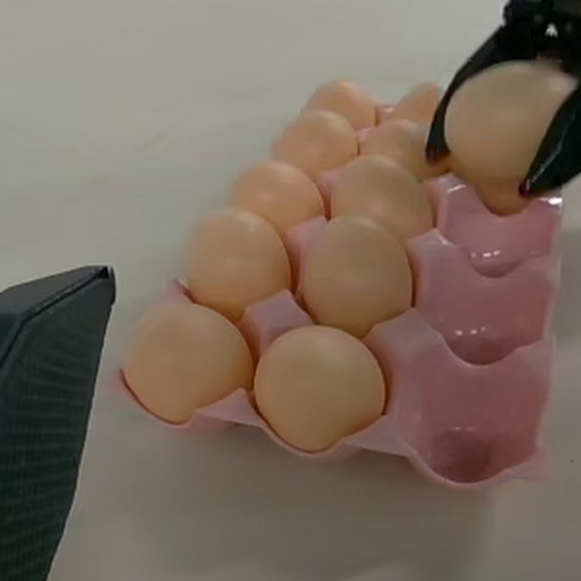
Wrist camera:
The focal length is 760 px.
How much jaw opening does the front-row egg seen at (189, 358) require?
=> My estimate is 37 mm.
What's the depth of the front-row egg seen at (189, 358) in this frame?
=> Roughly 230 mm from the viewpoint.
